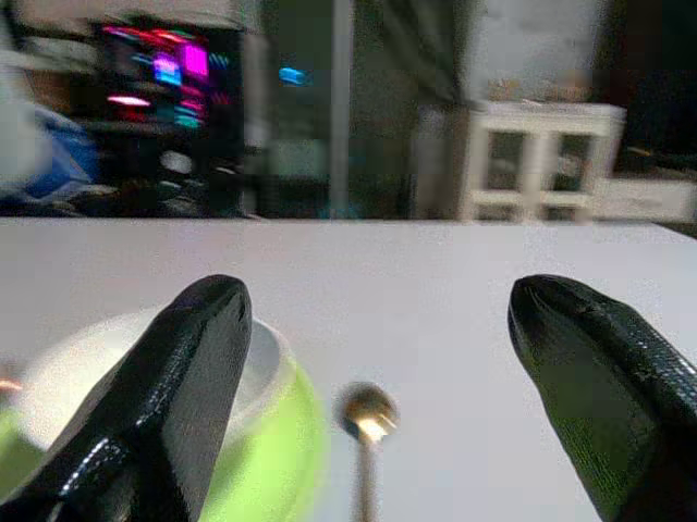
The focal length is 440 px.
Q1. Depth of the point at [186, 401] from the viewer in centimetres?
A1. approximately 6.5 centimeters

Q2. What margin of depth does the point at [38, 174] have over the point at [254, 458] in centimetres?
A2. approximately 62.6 centimeters

Q3. Give the depth of the point at [639, 326] relative to the camera. Answer in centimetres.
A3. approximately 7.2 centimeters

